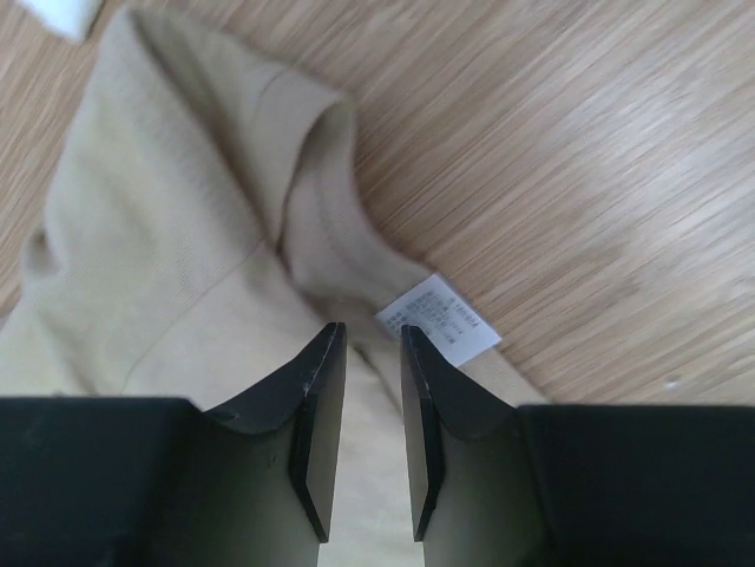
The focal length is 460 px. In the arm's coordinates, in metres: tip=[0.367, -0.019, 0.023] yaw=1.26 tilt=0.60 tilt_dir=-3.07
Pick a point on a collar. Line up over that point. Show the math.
Collar: pixel (319, 176)
Going straight down, the gripper lands at: (375, 330)
Gap right in the picture: about -0.017 m
Gap up in the picture: about 0.050 m
Picture right, in the arm's axes = (cos(yaw), sin(yaw)) = (cos(1.26), sin(1.26)) = (0.306, 0.952)
Picture up, in the arm's axes = (-sin(yaw), cos(yaw)) = (-0.952, 0.306)
Move = gap right * picture right + gap up * picture up = -0.017 * (0.306, 0.952) + 0.050 * (-0.952, 0.306) = (-0.053, -0.001) m
New position = tip + move = (0.367, -0.019) + (-0.053, -0.001) = (0.314, -0.020) m
Distance to move = sqrt((-0.053)^2 + (-0.001)^2) = 0.053 m
Lined up before the move (within 0.02 m)? 0.053 >= 0.02, so no
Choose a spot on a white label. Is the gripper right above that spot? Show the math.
White label: pixel (438, 317)
Going straight down, the gripper lands at: (375, 330)
Gap right in the picture: about 0.020 m
Gap up in the picture: about 0.006 m
Picture right, in the arm's axes = (cos(yaw), sin(yaw)) = (cos(1.26), sin(1.26)) = (0.306, 0.952)
Picture up, in the arm's axes = (-sin(yaw), cos(yaw)) = (-0.952, 0.306)
Move = gap right * picture right + gap up * picture up = 0.020 * (0.306, 0.952) + 0.006 * (-0.952, 0.306) = (0.000, 0.021) m
New position = tip + move = (0.367, -0.019) + (0.000, 0.021) = (0.367, 0.002) m
Distance to move = sqrt(0.000^2 + 0.021^2) = 0.021 m
Lined up (within 0.02 m)? 0.021 >= 0.02, so no
